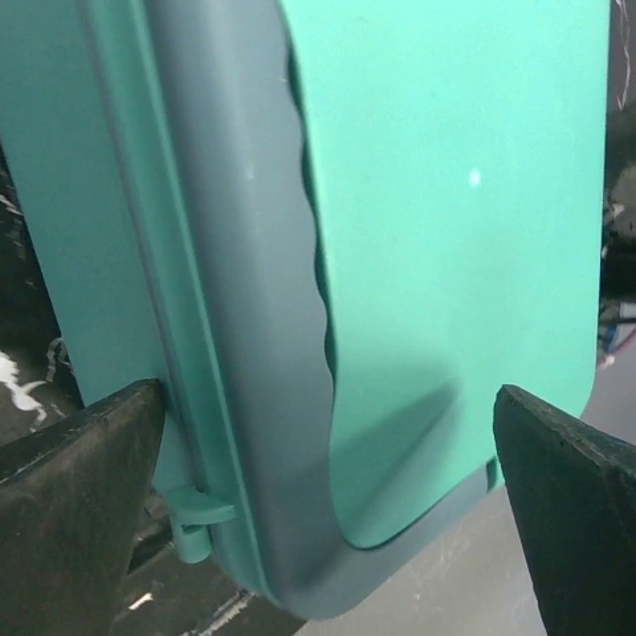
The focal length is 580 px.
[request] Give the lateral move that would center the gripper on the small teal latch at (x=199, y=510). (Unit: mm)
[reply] left: 28 mm
